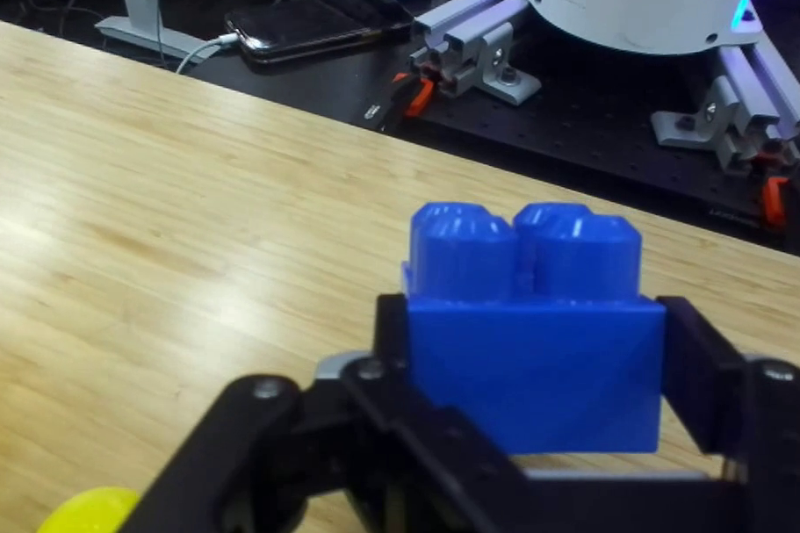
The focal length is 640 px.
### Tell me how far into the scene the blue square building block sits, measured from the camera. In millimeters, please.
151

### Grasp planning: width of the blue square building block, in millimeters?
60

